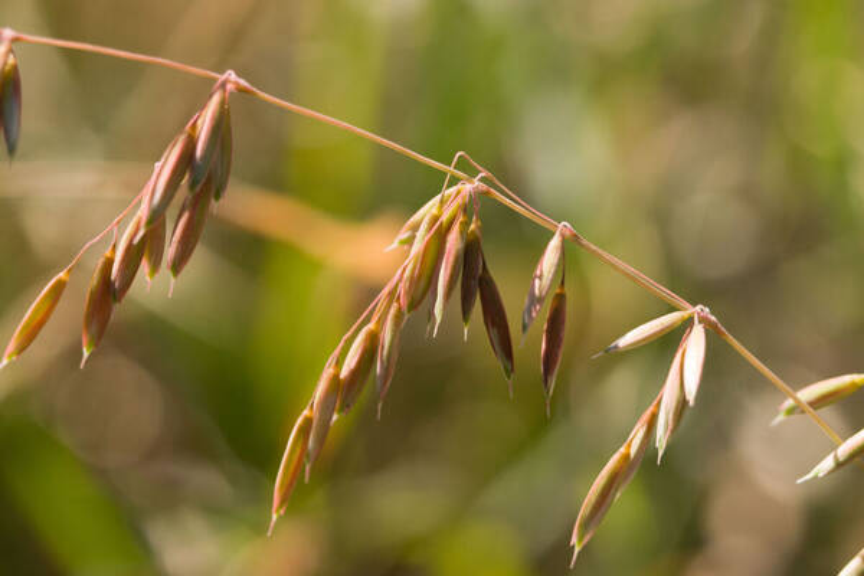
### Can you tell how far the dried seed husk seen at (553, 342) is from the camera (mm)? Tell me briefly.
Maybe 76 mm.

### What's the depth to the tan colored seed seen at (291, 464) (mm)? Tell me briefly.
75 mm or so.

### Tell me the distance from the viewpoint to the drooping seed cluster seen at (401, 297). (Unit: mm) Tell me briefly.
72 mm or so.

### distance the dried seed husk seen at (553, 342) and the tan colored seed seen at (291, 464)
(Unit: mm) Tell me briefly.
My estimate is 16 mm.

